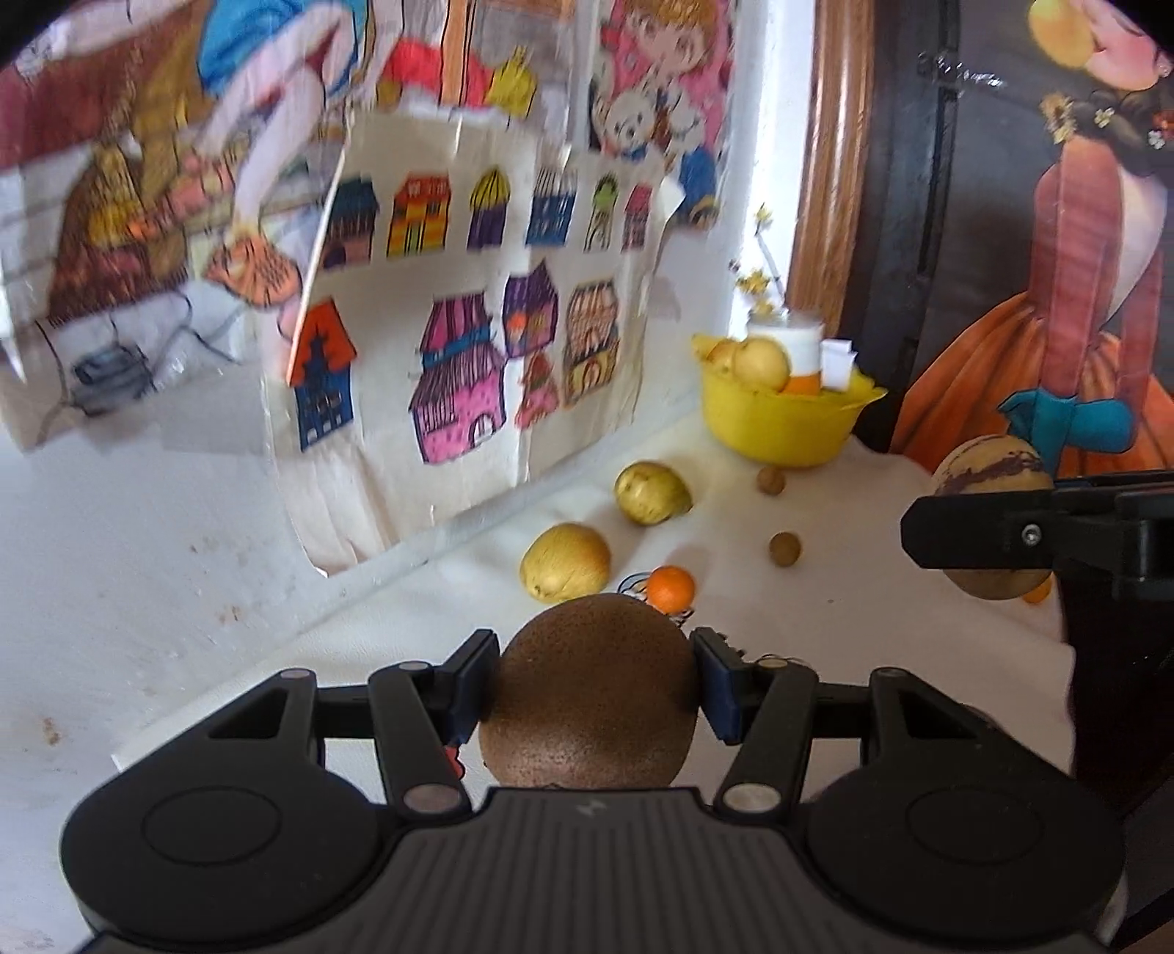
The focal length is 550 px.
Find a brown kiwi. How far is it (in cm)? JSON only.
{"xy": [596, 680], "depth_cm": 11.8}
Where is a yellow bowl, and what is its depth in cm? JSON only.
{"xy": [764, 425], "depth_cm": 51.8}
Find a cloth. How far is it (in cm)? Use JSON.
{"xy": [853, 607], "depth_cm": 38.4}
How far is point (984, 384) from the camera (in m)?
0.678
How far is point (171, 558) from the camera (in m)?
0.225
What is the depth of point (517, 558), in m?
0.402
